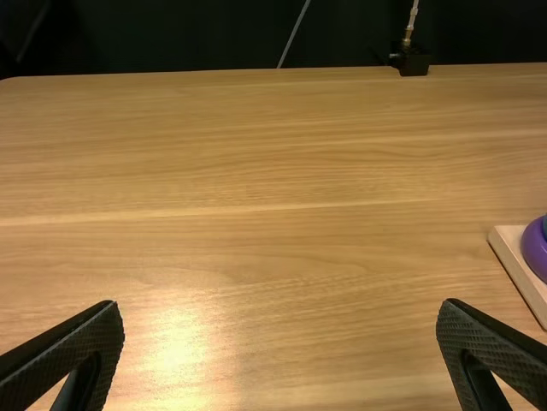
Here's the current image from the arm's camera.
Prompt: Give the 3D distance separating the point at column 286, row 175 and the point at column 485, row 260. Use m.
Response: approx. 0.193 m

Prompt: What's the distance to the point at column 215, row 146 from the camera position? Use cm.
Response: approx. 39.2 cm

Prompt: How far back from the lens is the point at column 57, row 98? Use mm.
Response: approx. 488 mm

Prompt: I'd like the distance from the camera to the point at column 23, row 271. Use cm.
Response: approx. 25.9 cm

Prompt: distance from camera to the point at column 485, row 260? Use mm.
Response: approx. 267 mm

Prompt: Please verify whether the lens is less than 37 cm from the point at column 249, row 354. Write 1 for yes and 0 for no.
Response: 1

